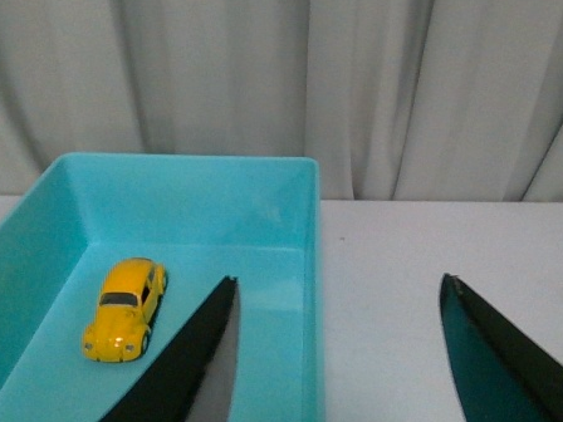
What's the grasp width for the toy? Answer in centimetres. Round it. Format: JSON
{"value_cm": 4}
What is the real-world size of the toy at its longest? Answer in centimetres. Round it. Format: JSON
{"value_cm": 9}
